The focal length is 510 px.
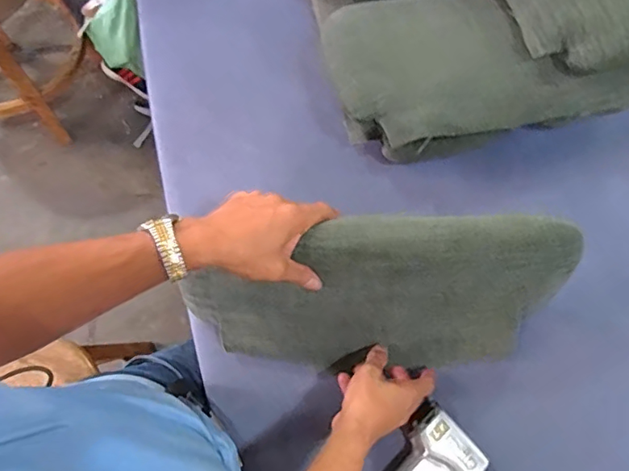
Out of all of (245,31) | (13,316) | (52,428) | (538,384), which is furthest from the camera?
(245,31)

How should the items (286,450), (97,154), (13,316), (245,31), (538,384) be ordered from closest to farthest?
(13,316) < (286,450) < (538,384) < (245,31) < (97,154)

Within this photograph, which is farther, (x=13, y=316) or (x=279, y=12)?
(x=279, y=12)

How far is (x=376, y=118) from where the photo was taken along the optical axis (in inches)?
25.17

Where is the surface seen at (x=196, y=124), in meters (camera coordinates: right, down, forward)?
(-0.181, -0.170, 0.787)

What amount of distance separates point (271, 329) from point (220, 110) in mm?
375

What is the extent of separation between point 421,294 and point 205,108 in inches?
18.00

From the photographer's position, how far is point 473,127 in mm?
650

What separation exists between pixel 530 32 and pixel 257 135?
1.305 feet

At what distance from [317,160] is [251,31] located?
254mm

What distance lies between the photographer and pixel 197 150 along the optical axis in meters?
0.773

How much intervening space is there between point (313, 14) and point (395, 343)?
0.542m

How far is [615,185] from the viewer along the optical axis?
0.736 m

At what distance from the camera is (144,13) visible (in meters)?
0.838

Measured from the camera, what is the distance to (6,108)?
4.620 feet

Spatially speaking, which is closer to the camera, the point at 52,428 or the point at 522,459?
the point at 52,428

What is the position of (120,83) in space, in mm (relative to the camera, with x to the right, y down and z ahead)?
(-631, -495, 1673)

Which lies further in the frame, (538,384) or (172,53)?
(172,53)

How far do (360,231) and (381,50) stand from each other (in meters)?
0.285

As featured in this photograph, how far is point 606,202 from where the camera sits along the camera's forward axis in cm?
72.9

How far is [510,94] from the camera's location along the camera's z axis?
0.663 m

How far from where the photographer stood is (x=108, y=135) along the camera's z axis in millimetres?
1622

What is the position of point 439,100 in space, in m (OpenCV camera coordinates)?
(0.156, -0.168, 0.638)
